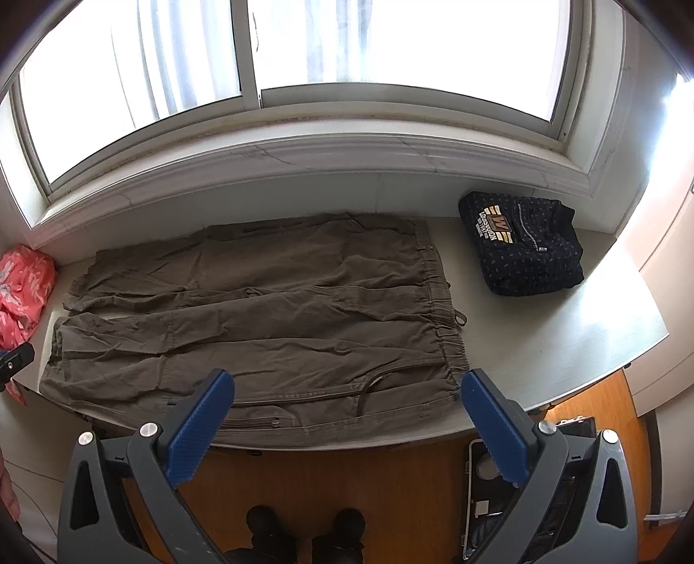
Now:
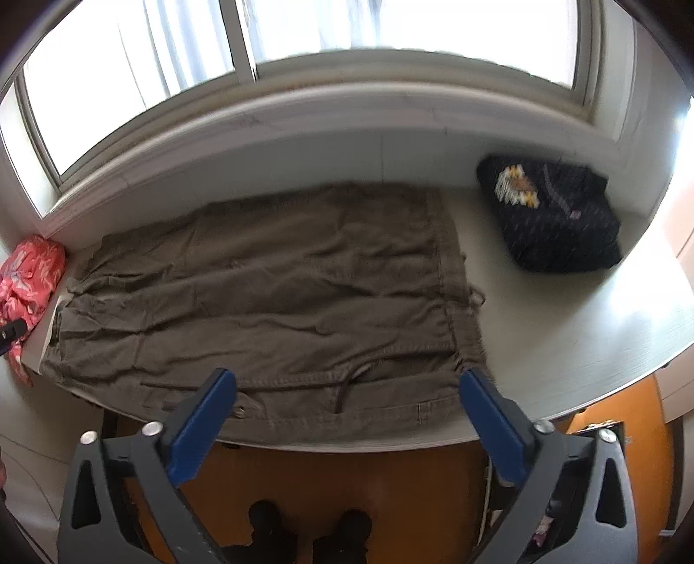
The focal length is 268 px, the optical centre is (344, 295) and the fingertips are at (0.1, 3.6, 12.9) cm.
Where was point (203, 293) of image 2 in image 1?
[227, 319]
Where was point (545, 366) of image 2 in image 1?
[516, 372]
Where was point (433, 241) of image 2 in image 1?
[424, 272]
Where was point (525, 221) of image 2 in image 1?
[501, 256]
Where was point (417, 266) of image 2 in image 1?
[412, 295]
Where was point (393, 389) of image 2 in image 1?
[401, 395]
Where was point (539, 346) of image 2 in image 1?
[511, 357]
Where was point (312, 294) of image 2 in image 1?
[328, 320]
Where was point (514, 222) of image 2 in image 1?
[492, 257]
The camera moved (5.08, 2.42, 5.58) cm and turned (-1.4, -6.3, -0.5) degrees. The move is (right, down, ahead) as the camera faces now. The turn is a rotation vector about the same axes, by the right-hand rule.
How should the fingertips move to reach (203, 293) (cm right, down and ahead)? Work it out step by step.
In image 1: (227, 319)
Lens distortion: too large to triangulate
Depth by eye ≈ 28.6 cm
Right of the camera ≈ -16.7 cm
Down from the camera ≈ -0.2 cm
From the fingertips = (right, down, depth) − fingertips = (-16.7, -0.2, 28.6) − (0.1, 3.6, 12.9) = (-16.8, -3.8, 15.7) cm
Between the fingers? no
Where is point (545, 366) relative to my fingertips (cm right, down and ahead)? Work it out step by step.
In image 1: (516, 372)
Lens distortion: too large to triangulate
Depth by eye ≈ 22.1 cm
Right of the camera ≈ 21.8 cm
Down from the camera ≈ 7.7 cm
From the fingertips = (right, down, depth) − fingertips = (21.8, 7.7, 22.1) − (0.1, 3.6, 12.9) = (21.7, 4.1, 9.2) cm
Between the fingers? no
